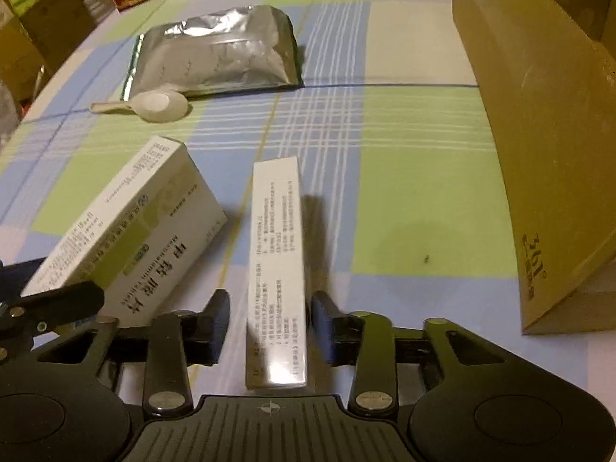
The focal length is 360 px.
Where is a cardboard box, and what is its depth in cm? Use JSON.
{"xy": [146, 229], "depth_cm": 18.2}
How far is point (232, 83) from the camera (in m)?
0.310
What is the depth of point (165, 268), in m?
0.201
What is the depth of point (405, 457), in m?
0.042
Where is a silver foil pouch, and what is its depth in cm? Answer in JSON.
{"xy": [243, 47], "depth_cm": 29.3}
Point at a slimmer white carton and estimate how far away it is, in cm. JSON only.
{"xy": [277, 337], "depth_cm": 11.6}
